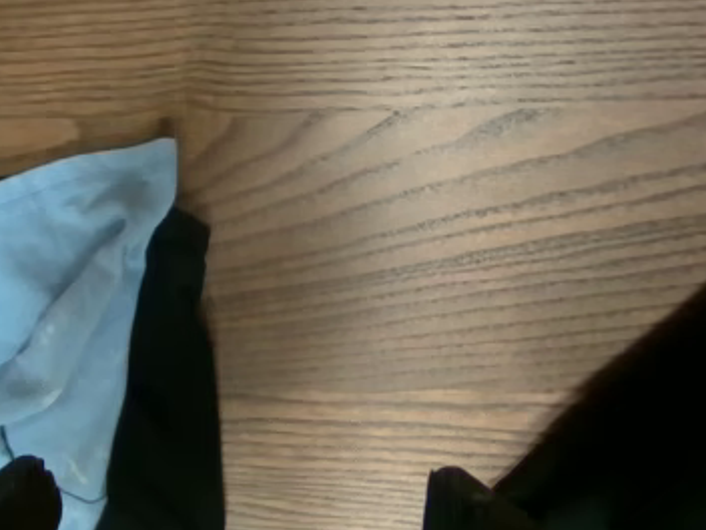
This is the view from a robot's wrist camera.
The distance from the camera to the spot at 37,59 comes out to 25.2 cm.
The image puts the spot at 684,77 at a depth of 27.6 cm.
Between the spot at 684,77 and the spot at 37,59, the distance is 25.8 cm.
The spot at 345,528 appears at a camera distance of 30.3 cm.
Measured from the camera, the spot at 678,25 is 27.2 cm away.
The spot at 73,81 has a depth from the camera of 25.5 cm.
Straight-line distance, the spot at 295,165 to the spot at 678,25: 15.5 cm.
